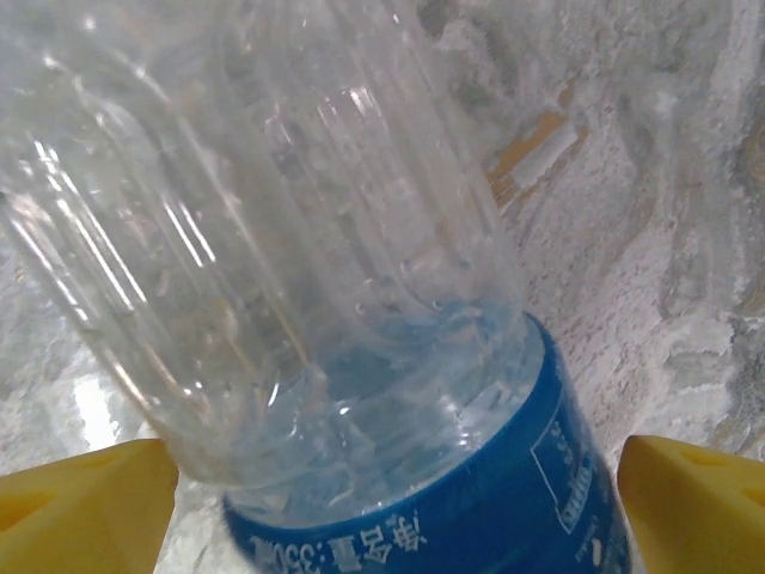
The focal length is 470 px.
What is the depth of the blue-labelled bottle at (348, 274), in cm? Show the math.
Real size ≈ 9.9 cm
Edges: (113, 373), (496, 213)
Size in the image = √((496 − 113)² + (373 − 213)²) = 415 px
Depth = focal length × real size / size in the image = 470 × 9.9 / 415 = 11.2 cm
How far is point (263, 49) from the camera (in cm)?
9.9
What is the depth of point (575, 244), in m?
0.12
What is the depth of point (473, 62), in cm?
10.7
